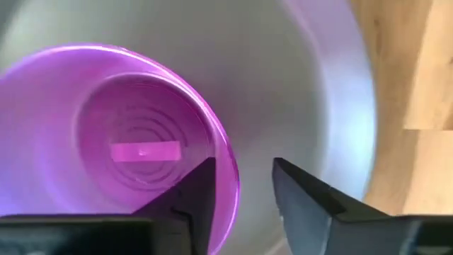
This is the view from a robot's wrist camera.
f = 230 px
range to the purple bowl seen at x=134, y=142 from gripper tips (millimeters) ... 74
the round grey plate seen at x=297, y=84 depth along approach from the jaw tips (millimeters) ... 41
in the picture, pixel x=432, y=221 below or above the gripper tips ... below
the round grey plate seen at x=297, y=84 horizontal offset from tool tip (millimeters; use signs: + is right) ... 31
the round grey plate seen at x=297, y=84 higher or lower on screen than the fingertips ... higher
